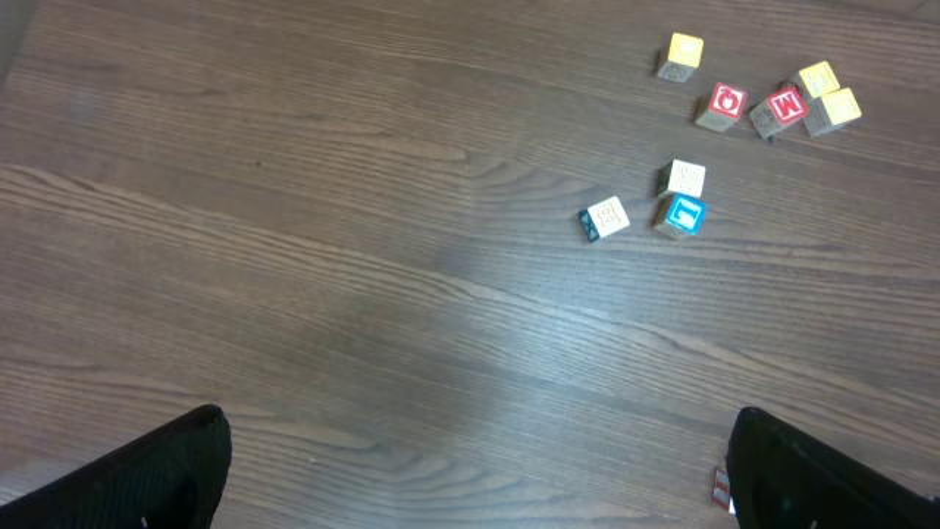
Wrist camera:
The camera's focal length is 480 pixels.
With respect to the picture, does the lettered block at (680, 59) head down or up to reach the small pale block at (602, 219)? down
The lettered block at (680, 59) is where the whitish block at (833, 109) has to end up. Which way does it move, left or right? left
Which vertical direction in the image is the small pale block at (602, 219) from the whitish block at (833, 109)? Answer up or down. down
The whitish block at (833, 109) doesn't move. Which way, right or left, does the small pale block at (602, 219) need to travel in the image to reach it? right
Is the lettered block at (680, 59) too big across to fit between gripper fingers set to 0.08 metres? No.
